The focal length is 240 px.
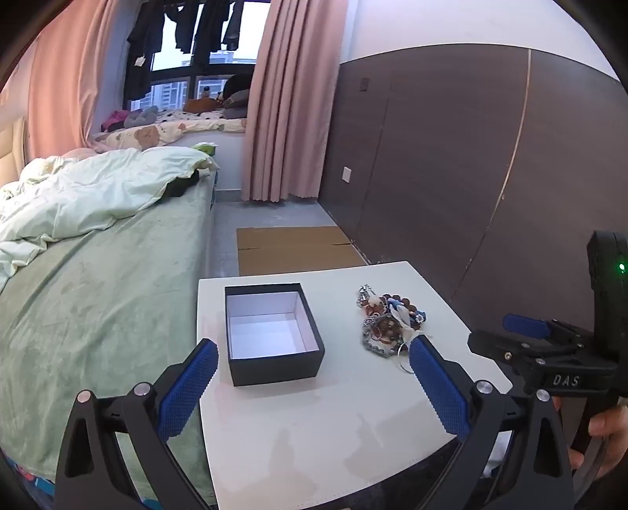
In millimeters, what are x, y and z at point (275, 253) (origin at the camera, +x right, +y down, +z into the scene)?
(-207, -83, 1298)

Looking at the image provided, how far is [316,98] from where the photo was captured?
138.9 centimetres

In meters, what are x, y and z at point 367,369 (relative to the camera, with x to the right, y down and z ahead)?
(0.073, 0.138, 0.304)

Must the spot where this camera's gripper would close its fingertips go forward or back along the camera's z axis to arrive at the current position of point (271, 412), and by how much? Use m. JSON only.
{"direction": "forward", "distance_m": 0.106}

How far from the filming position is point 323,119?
4.976 feet

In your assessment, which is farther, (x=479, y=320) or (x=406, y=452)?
(x=479, y=320)

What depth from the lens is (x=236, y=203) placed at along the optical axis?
1773 millimetres

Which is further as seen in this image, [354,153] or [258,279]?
[354,153]

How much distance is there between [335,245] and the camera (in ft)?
4.771

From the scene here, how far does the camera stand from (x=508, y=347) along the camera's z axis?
0.378 feet

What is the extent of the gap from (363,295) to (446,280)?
22.85 inches

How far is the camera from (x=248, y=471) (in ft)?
0.566

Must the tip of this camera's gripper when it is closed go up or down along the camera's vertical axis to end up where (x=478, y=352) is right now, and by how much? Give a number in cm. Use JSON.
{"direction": "down", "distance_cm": 2.7}

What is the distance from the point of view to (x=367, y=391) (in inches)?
10.83

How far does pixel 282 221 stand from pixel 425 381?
1.597 metres

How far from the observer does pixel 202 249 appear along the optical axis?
53.6 centimetres

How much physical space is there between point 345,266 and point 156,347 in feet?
3.615

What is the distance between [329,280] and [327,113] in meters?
1.564

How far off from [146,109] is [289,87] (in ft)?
4.709

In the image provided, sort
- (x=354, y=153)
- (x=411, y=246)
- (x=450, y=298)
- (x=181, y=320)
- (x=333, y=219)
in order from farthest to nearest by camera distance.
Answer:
(x=333, y=219)
(x=354, y=153)
(x=411, y=246)
(x=450, y=298)
(x=181, y=320)

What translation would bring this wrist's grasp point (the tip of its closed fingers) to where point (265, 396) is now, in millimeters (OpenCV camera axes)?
(-56, 116, 121)

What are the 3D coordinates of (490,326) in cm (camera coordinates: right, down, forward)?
(59.0, 19.4, 63.0)

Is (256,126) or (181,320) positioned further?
(256,126)

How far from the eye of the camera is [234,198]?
176.6cm

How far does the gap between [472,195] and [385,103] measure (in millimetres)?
725

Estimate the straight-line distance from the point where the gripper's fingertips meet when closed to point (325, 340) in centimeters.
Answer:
21.9

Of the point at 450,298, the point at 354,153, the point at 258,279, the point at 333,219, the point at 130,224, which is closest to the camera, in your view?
the point at 258,279
